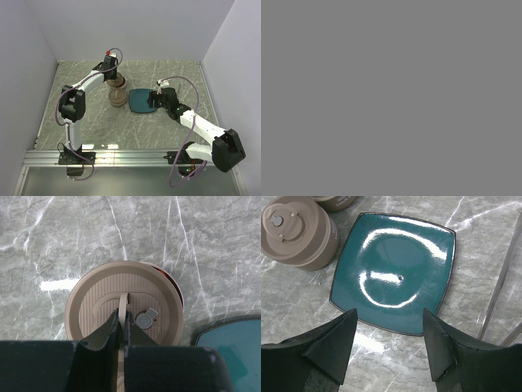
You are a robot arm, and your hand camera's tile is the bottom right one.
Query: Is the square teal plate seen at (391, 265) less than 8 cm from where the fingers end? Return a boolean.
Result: False
